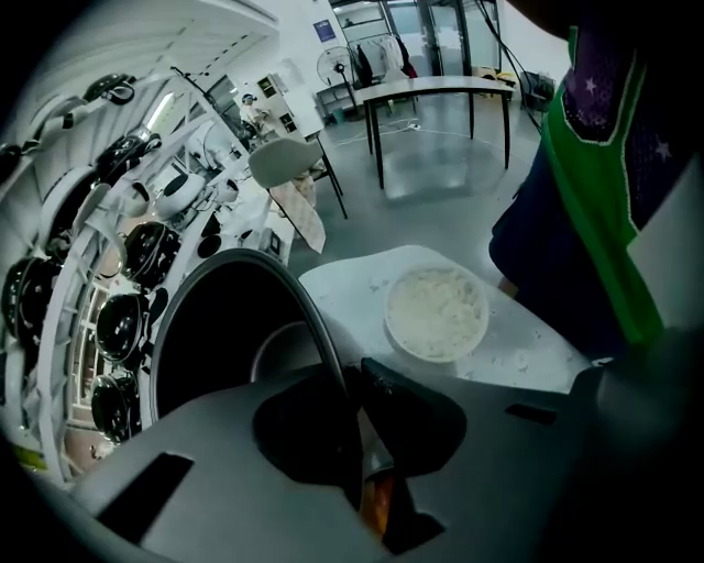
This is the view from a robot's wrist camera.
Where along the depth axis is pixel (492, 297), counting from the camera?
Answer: 17.6 centimeters
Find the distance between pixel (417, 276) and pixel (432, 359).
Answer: 8.4 centimeters
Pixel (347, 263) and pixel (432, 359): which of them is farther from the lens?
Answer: Pixel (347, 263)
